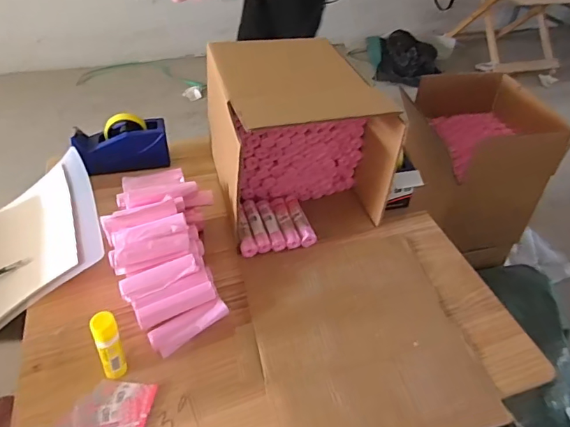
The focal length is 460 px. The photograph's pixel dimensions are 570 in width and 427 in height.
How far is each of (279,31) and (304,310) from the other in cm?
106.0

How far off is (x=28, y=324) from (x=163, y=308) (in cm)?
21.1

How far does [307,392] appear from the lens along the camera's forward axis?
70.6cm

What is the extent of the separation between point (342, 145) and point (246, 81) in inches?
9.32

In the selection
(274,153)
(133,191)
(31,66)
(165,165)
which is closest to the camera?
(133,191)

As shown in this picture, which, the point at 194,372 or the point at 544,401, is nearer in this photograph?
the point at 194,372

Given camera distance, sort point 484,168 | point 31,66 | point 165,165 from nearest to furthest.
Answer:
point 165,165, point 484,168, point 31,66

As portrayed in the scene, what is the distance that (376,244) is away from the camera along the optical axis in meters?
0.895

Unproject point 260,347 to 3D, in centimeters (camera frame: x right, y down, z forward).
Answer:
(-3.5, 20.3, 75.8)

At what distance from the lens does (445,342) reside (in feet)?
2.536

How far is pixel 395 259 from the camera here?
2.882ft

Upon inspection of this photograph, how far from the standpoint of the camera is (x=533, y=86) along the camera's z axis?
99.08 inches

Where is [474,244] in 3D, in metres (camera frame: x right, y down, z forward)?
(0.532, 0.080, 1.289)

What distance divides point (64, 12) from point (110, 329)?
2.205 meters

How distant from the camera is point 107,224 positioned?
0.784 metres

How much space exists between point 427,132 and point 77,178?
855 mm

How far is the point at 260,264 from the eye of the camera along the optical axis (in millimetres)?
873

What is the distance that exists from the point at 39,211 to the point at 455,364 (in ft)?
2.697

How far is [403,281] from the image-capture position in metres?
0.847

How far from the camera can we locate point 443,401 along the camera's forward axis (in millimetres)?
708

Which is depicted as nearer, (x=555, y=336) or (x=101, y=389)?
(x=101, y=389)

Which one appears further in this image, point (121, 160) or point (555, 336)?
point (555, 336)

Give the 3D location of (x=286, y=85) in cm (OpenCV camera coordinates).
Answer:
(0.5, -26.2, 89.7)
